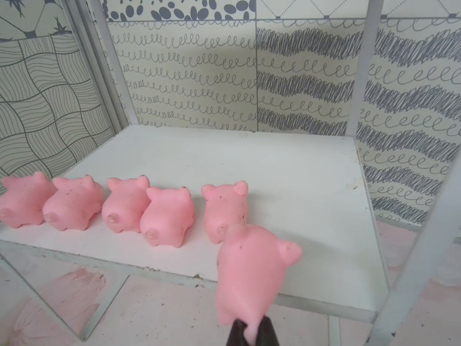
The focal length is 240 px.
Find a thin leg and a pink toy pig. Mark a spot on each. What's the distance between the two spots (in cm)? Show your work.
Thin leg: at (104, 305), depth ≈ 31.5 cm
Pink toy pig: at (255, 258), depth ≈ 10.0 cm
Offset in the image plane ≈ 21.8 cm
Depth offset = 31.5 - 10.0 = 21.5 cm
Total distance = √(offset in the image plane² + depth offset²) = √(21.8² + 21.5²) = 30.6 cm
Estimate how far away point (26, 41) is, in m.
0.45
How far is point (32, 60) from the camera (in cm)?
46.4
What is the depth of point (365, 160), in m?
0.40
